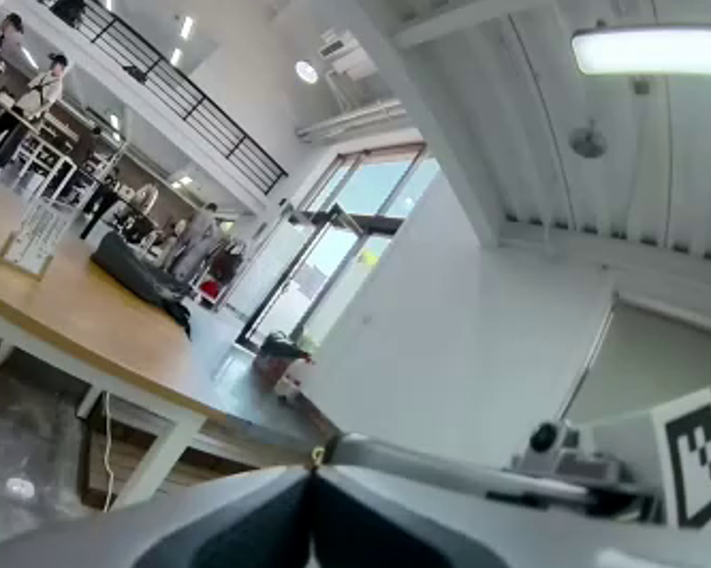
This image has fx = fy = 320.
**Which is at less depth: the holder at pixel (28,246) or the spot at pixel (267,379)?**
holder at pixel (28,246)

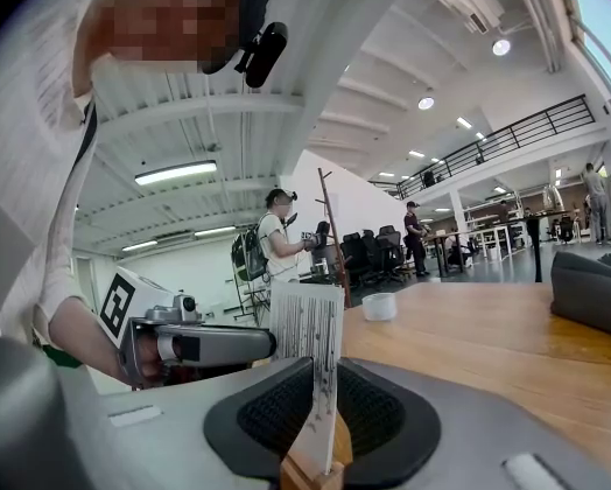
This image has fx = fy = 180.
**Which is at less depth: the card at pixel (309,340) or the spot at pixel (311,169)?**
card at pixel (309,340)

